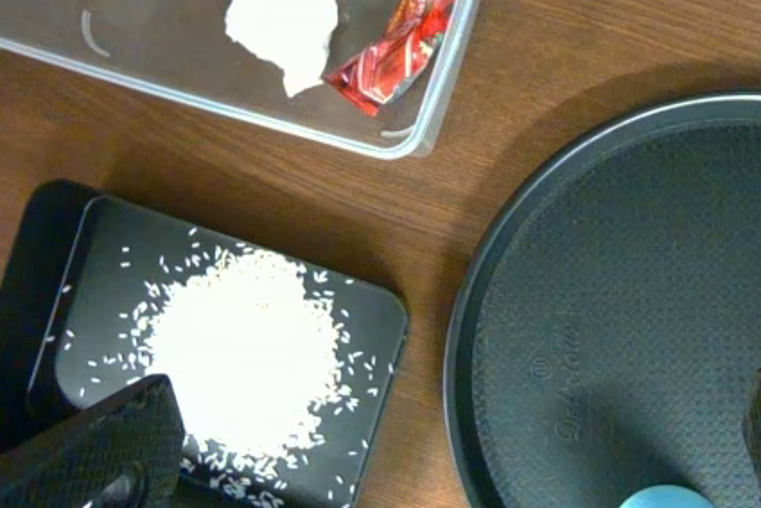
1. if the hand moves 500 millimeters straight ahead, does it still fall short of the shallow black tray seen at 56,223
No.
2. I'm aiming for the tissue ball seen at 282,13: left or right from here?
Left.
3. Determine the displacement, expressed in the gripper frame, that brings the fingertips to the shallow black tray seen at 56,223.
291 millimeters to the left, 123 millimeters down and 286 millimeters forward.
